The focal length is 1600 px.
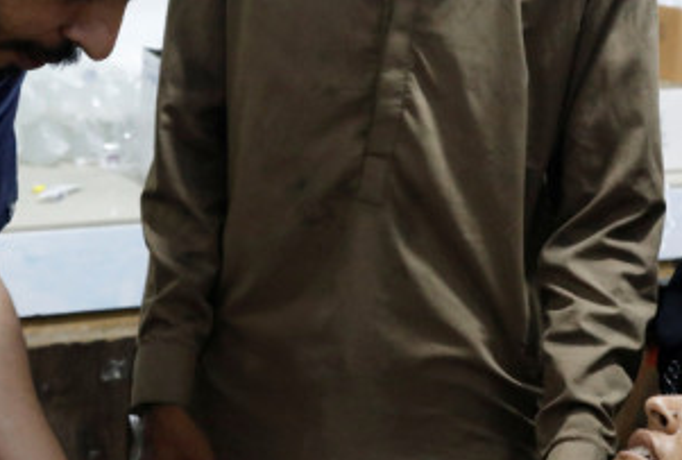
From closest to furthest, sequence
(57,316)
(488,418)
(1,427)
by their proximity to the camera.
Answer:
1. (1,427)
2. (488,418)
3. (57,316)

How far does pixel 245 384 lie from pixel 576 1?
67cm

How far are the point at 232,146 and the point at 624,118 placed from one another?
51cm

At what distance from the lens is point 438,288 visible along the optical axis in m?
2.07

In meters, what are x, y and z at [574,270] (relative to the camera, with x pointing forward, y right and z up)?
(2.01, 0.29, -0.05)

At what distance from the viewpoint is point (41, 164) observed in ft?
10.6

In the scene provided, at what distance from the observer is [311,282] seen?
2102 millimetres

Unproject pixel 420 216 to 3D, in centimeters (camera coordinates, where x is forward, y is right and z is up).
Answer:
(206, 10, 2)

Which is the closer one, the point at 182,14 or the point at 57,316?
the point at 182,14

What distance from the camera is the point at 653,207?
6.76ft

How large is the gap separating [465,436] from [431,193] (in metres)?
0.34

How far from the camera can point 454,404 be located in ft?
6.94

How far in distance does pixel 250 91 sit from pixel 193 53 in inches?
4.2

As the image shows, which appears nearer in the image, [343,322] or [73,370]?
[343,322]

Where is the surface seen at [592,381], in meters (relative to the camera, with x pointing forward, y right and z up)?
(1.98, 0.31, -0.19)

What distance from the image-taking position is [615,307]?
78.9 inches

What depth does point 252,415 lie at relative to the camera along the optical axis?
7.08 feet

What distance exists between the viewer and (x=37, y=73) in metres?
3.14

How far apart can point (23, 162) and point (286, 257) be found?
1.27 meters

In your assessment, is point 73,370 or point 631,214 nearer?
point 631,214

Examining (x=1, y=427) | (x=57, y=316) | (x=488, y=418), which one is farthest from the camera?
(x=57, y=316)

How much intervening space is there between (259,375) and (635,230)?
53 cm

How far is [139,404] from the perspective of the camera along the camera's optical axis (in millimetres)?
2085
